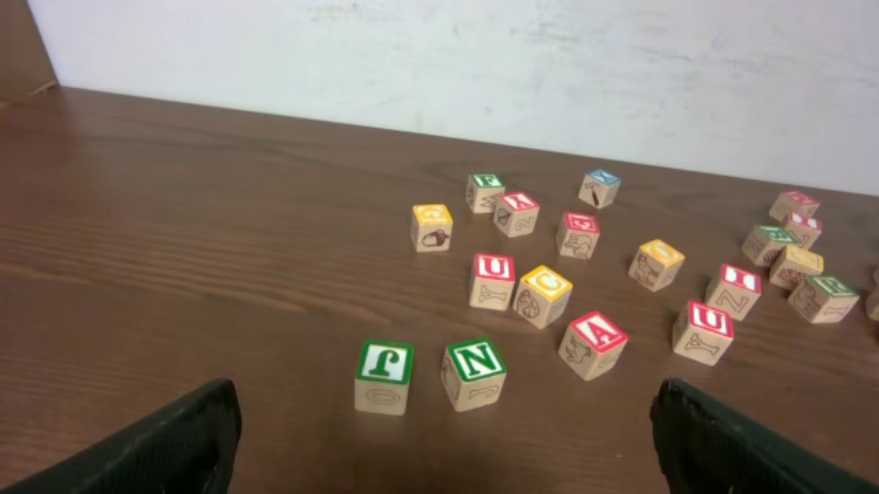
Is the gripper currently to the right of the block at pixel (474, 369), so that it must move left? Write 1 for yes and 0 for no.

0

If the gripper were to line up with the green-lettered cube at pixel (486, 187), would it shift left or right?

right

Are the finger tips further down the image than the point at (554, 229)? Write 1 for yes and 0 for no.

1

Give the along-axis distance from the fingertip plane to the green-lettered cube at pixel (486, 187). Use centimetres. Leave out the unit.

35.1

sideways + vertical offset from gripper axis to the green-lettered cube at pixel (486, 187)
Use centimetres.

right 4.3; down 6.8

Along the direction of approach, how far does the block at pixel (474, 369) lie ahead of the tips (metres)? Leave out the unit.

0.132

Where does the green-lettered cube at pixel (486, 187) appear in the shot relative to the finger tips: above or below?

above

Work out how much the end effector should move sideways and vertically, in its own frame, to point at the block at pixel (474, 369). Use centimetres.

right 1.9; down 10.6

